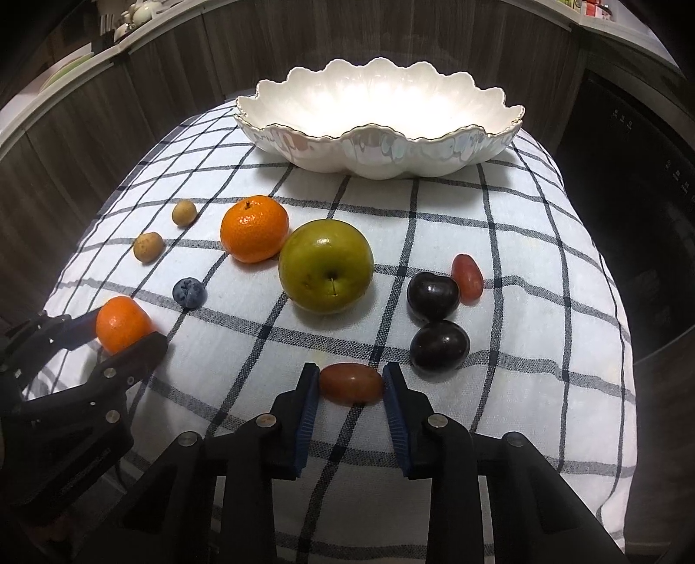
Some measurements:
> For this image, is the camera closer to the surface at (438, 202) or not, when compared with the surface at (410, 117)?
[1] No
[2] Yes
2
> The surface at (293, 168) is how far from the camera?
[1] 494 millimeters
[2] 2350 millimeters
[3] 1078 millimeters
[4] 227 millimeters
4
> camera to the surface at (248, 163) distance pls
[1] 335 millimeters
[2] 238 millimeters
2
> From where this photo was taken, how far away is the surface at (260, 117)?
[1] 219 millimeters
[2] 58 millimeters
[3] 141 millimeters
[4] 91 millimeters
1
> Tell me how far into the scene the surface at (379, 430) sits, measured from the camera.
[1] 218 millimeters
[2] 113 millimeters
2
